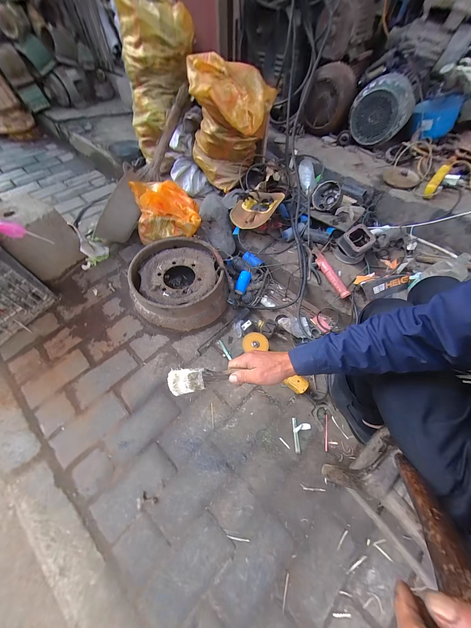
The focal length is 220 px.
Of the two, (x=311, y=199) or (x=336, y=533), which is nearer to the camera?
(x=336, y=533)

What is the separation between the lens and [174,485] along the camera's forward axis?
67.4 cm

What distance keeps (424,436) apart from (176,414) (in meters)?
0.692

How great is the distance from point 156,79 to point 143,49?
0.142 metres

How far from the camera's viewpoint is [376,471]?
1.531 feet

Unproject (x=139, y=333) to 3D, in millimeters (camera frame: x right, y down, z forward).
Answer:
(-419, 86, 945)

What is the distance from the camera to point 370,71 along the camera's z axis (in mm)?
1012

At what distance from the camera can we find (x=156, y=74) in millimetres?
1104

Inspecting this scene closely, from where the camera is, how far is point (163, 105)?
1.198m

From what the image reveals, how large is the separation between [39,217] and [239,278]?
90.3cm

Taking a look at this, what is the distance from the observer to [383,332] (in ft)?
1.164

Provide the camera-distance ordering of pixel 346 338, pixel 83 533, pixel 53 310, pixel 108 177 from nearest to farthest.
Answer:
pixel 346 338, pixel 83 533, pixel 53 310, pixel 108 177

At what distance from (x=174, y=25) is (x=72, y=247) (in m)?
1.264

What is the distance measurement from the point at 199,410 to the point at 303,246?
0.796 meters

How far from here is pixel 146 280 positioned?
94.3 centimetres

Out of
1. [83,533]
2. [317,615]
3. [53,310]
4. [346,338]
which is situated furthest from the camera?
[53,310]

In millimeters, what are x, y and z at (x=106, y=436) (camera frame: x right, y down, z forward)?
(-440, 417, 744)

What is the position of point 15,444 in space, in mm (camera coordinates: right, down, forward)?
(-743, 443, 735)

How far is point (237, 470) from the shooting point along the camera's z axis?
70.0 centimetres

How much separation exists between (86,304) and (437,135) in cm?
187.8

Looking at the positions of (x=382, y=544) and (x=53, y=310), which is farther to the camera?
(x=53, y=310)

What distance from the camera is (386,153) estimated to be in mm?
1085

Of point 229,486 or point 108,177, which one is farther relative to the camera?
point 108,177
